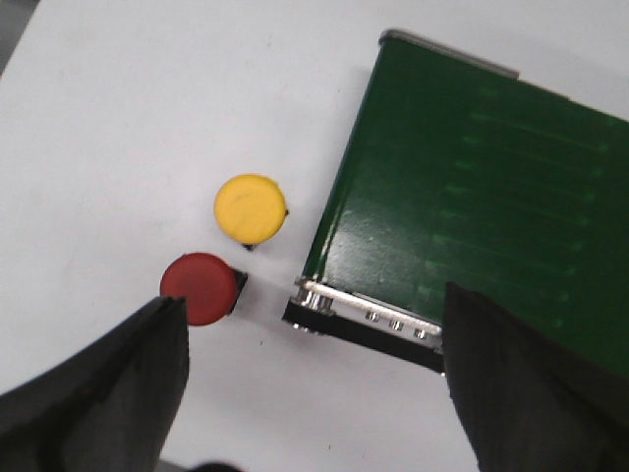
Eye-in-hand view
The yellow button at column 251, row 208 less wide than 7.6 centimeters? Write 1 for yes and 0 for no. 1
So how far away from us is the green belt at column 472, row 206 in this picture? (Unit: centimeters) About 27.1 centimeters from the camera.
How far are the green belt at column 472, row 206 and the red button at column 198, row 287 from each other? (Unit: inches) It comes to 6.1 inches.
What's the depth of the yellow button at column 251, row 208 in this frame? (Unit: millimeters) The depth is 257 millimeters.
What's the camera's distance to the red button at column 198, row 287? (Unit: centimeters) 25.1 centimeters or so.
